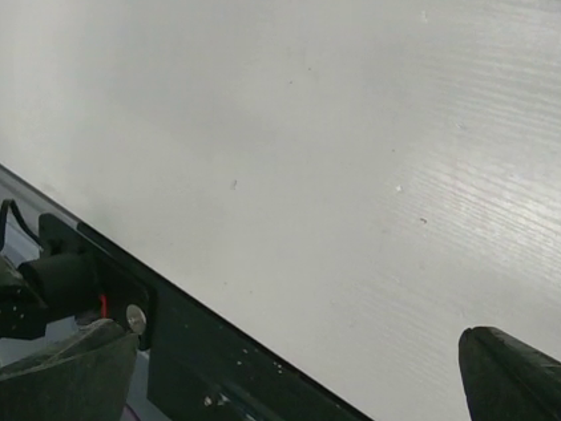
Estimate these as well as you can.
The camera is 28.8 cm above the table.
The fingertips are 18.4 cm off the table.
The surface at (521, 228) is 0.0 cm above the table.
